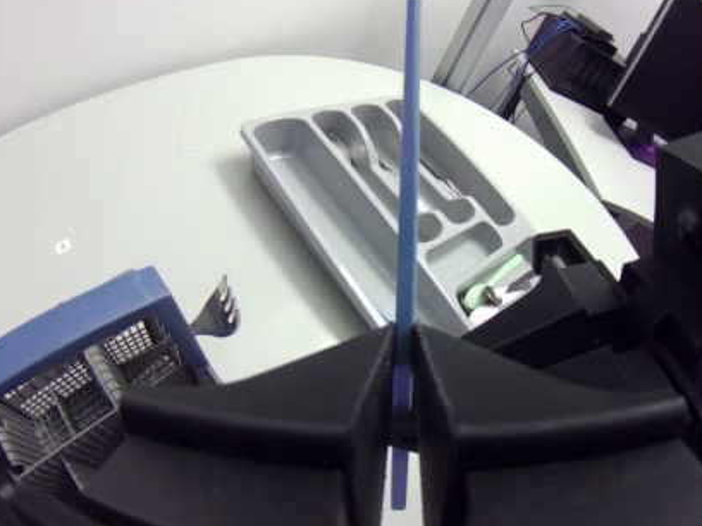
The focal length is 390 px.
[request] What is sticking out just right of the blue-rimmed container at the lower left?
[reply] It is a fork, with its tines pointing up.
[request] Is the distance from the camera to the point at (95, 365) smaller than the distance from the camera to the surface at (484, 263)?
[reply] yep
[request] Looking at this photo, what's the depth of the point at (217, 311)? Report lengths in mm. Reply in plain English.
[reply] In this image, the depth of the point at (217, 311) is roughly 192 mm.
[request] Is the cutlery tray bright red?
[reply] No, the cutlery tray is grey.
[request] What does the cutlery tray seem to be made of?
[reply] It seems to be made of plastic.
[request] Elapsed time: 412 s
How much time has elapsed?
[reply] The elapsed time is 412 s.
